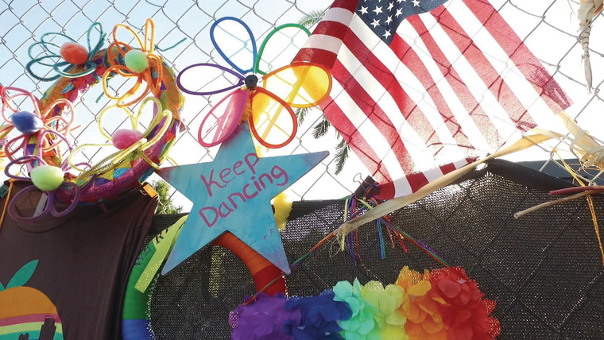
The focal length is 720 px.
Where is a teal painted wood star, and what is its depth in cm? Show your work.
Pixel: (235, 197)
Endpoints: (162, 272), (326, 151)
Size in pixels = √((326 - 162)² + (272 - 151)²) = 204 px
Actual size ≈ 31.1 cm
Depth = focal length · actual size / size in pixels = 720 · 31.1 / 204 = 109.8 cm
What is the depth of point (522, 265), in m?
0.981
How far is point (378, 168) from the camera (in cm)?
109.1
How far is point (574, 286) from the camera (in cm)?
94.9
